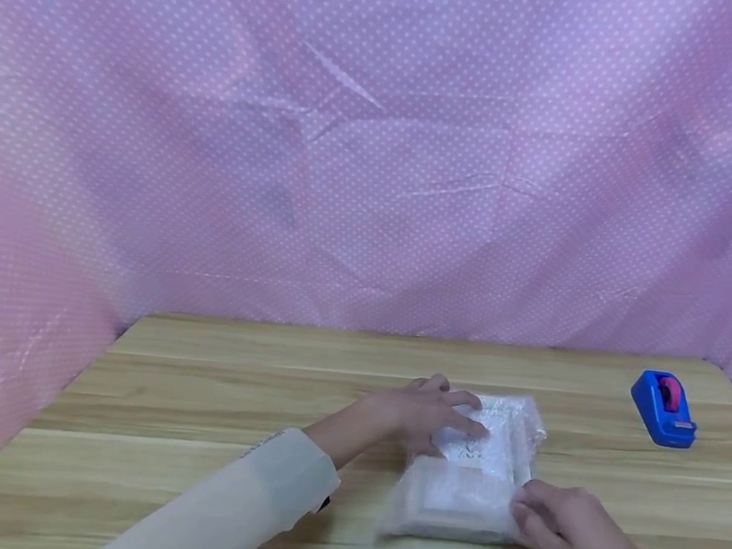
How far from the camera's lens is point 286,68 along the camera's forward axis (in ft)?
1.641

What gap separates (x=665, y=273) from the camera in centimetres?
54.9

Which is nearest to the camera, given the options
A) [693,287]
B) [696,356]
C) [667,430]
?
[667,430]

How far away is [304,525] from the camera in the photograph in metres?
0.465

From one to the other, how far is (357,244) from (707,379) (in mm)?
618

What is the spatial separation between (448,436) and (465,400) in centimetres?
6.1

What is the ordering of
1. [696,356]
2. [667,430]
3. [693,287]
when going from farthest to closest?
[696,356]
[693,287]
[667,430]

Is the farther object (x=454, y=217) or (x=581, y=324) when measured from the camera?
(x=581, y=324)

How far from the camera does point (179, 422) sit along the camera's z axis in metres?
0.569

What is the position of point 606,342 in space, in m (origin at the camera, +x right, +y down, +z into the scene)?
(0.414, 0.132, 0.658)

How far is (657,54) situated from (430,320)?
48.9cm

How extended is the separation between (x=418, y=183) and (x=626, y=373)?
1.623 ft

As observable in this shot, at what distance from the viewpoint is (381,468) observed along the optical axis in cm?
48.6

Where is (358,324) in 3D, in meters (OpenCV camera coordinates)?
(-0.011, 0.094, 0.722)

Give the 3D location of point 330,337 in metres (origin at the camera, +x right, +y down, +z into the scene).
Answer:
(-0.056, 0.117, 0.718)

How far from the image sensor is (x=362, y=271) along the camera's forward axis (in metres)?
0.651

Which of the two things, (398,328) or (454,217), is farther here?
(398,328)

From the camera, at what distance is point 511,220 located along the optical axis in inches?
20.94

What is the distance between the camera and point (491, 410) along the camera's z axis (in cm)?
54.2

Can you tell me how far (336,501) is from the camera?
0.469 m

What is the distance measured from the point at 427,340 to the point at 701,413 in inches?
17.59

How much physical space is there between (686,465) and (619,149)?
1.533 ft

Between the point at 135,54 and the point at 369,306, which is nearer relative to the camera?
the point at 135,54
